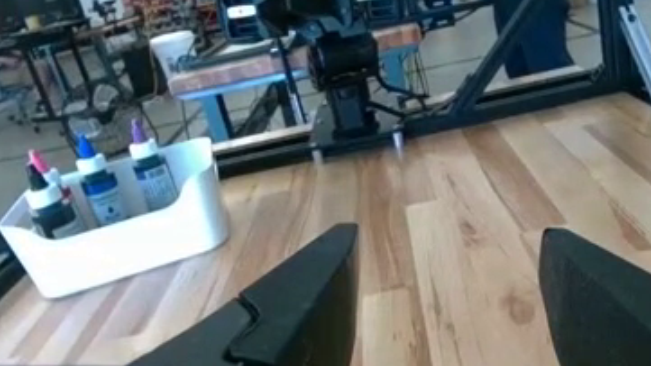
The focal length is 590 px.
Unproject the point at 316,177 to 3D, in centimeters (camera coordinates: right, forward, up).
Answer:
(-0.9, 73.3, 0.7)

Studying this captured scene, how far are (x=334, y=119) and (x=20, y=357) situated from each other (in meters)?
0.43

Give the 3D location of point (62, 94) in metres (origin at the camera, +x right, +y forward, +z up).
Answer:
(-1.789, 4.275, 0.616)

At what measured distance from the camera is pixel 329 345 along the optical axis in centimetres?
8.0

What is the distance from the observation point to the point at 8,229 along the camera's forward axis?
0.55 m

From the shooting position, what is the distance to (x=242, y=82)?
175.1 centimetres

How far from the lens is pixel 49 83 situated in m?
4.28

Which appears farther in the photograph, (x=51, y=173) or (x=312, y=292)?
(x=51, y=173)

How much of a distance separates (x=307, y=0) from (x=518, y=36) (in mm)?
304

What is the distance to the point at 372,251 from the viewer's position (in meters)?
0.52

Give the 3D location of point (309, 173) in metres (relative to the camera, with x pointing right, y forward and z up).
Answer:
(-0.018, 0.746, 0.012)

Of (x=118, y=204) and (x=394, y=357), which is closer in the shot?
(x=394, y=357)

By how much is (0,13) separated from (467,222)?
14.473 feet

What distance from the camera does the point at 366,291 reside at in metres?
0.47

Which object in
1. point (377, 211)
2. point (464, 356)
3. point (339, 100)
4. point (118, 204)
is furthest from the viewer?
point (339, 100)

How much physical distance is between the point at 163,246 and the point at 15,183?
12.195 feet

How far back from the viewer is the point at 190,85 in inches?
69.03

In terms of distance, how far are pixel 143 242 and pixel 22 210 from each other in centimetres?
13.2

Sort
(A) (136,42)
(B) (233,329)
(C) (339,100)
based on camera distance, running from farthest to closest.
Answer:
1. (A) (136,42)
2. (C) (339,100)
3. (B) (233,329)

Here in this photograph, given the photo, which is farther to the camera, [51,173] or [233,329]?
[51,173]

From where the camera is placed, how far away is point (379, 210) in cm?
59.5

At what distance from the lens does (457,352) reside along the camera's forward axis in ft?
1.21

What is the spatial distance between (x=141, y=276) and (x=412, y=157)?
0.33 metres
